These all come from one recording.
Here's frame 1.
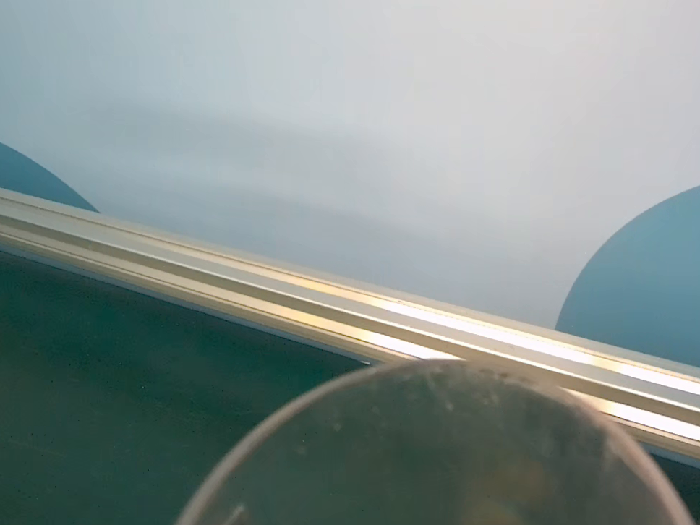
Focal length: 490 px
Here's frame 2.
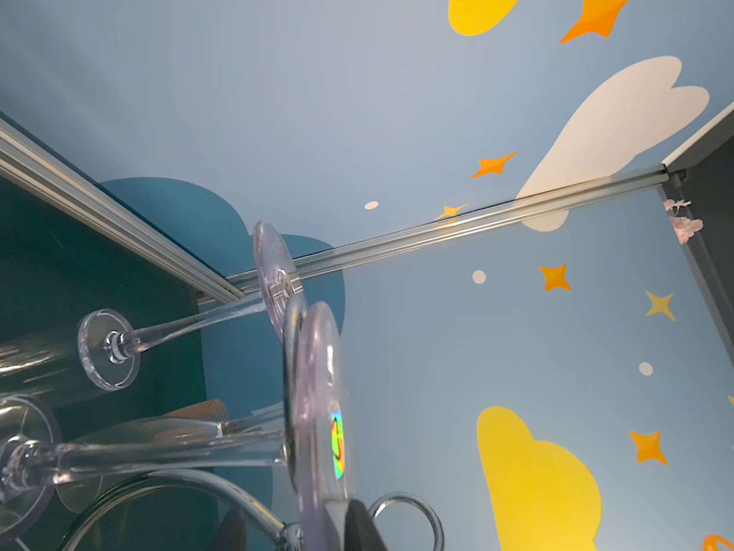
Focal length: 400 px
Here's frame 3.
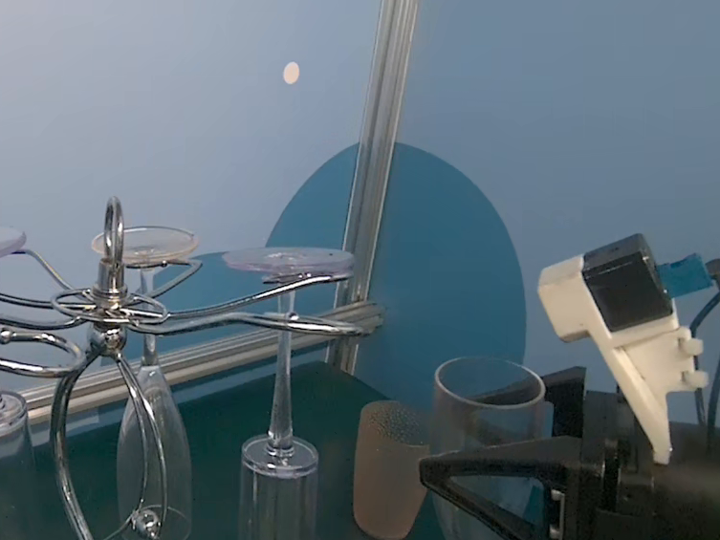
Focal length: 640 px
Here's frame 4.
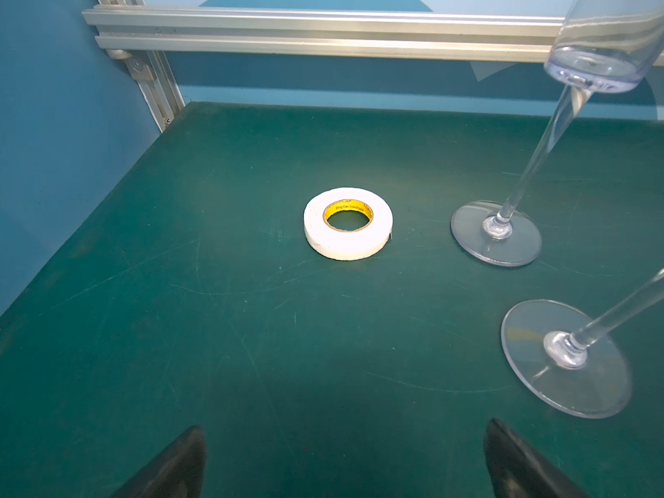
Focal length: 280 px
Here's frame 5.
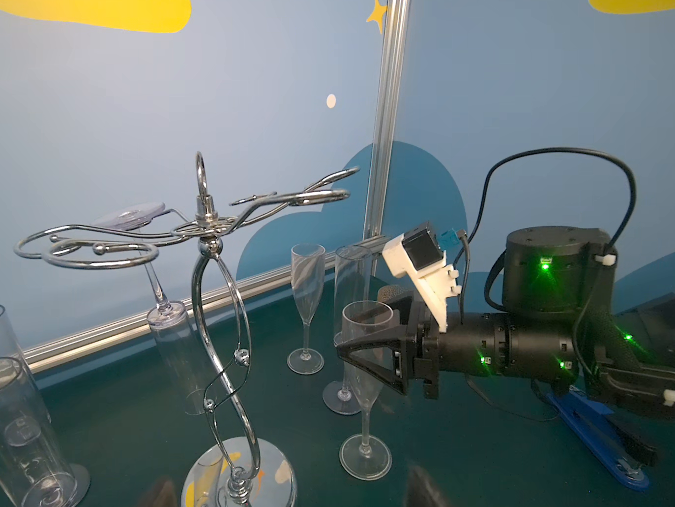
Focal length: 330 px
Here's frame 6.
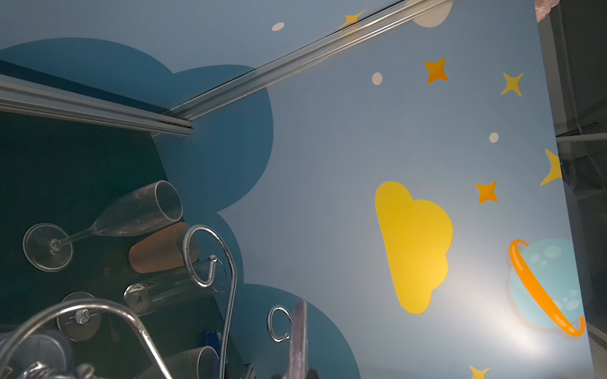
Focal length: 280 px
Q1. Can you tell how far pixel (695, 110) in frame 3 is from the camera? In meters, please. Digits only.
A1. 0.748

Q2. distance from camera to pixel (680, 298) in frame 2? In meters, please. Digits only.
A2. 0.829

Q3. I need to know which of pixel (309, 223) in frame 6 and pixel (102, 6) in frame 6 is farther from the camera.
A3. pixel (309, 223) in frame 6

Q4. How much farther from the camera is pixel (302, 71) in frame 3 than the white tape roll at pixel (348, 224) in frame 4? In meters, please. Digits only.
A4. 0.598

